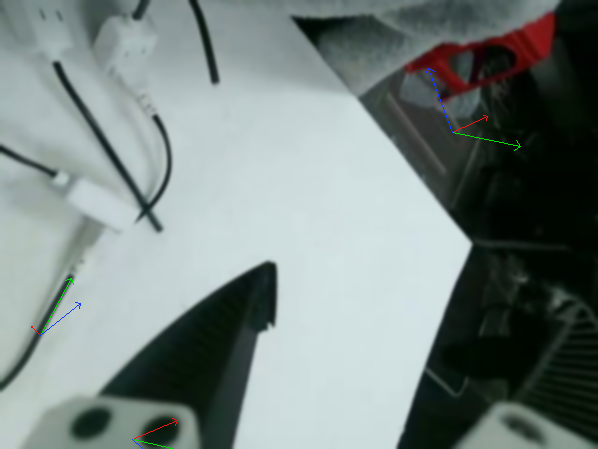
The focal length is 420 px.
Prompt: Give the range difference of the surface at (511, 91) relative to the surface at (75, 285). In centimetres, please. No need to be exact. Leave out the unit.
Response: 151

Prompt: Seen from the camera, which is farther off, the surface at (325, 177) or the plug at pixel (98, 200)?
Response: surface at (325, 177)

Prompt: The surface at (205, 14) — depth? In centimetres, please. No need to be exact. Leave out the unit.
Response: 37

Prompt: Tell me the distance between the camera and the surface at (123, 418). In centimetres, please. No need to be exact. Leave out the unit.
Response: 7

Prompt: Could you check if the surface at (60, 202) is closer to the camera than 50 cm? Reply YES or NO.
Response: YES

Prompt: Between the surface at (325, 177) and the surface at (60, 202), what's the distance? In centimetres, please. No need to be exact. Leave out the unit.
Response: 25

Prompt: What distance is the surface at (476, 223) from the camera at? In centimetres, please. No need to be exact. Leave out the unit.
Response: 176

